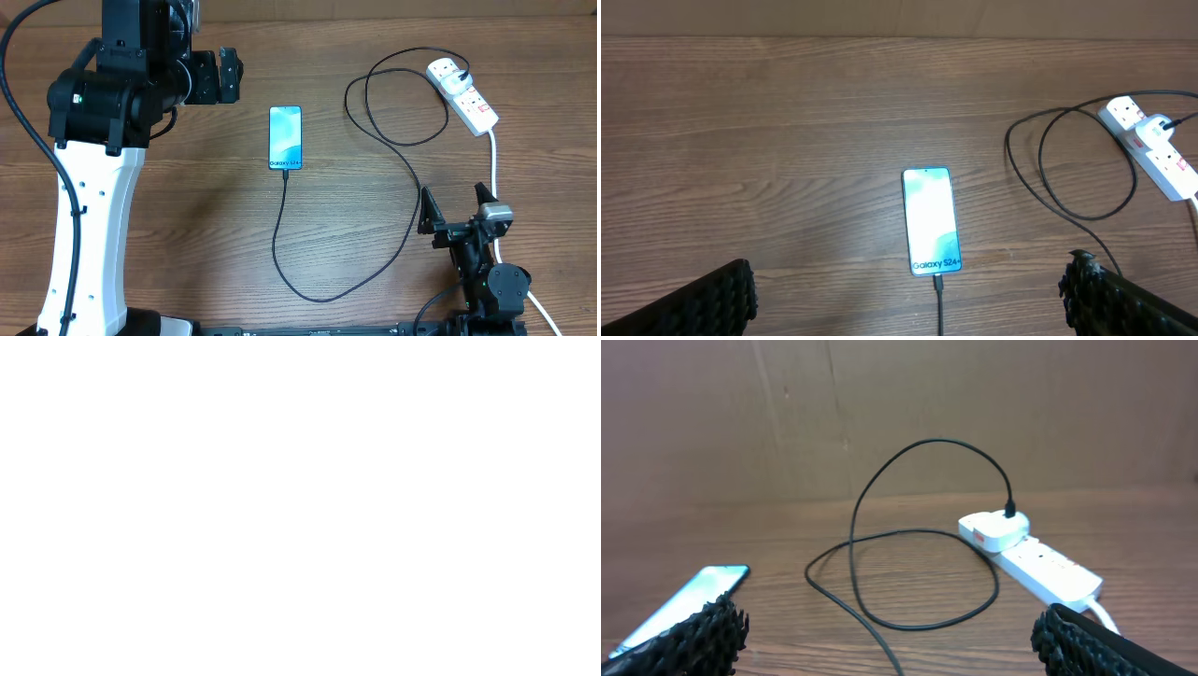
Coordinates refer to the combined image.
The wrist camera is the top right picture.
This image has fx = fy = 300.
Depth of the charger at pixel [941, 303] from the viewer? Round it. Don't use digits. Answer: forty-three centimetres
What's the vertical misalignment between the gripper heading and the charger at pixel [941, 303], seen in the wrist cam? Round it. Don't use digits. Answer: twenty-nine centimetres down
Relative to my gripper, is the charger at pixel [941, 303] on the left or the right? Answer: right
